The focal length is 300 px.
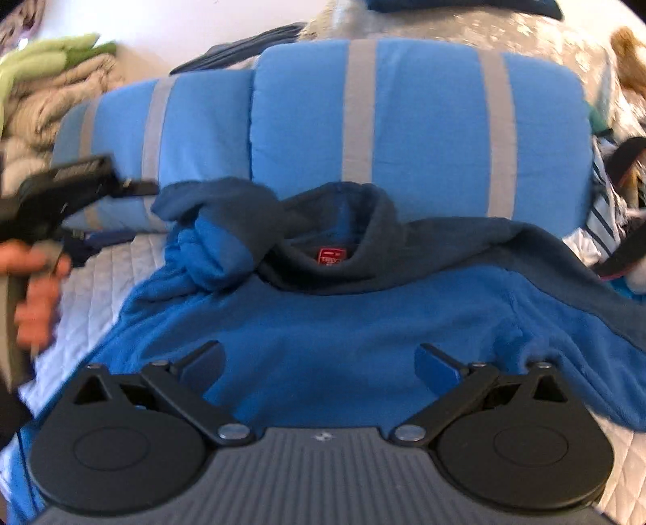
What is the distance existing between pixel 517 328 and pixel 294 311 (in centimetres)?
24.9

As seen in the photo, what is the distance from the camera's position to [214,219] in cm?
28.0

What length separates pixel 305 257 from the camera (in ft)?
1.037

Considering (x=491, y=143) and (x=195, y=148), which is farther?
(x=195, y=148)

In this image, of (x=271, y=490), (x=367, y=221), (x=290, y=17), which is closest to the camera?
(x=271, y=490)

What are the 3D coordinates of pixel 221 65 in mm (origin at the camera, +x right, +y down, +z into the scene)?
(-212, -450, 504)

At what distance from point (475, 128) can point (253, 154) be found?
13.92 inches

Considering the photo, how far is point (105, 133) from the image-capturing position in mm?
476

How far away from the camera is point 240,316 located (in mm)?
319

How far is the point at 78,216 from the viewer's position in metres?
0.547

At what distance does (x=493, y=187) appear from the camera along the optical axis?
1.229ft

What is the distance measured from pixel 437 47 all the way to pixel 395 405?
494mm

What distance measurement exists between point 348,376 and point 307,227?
23.9cm

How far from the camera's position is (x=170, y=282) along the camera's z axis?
1.118 feet

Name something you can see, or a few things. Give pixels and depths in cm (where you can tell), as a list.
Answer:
- red neck label (332, 257)
- bunched sleeve (214, 238): 27.2 cm
- white quilted bedcover (97, 291): 42.8 cm
- blue fleece hoodie (343, 315): 32.6 cm

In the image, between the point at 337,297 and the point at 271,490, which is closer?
the point at 271,490

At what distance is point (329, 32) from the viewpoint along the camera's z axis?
17.40 inches

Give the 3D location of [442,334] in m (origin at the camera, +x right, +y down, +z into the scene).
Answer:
(0.120, 0.059, 0.277)
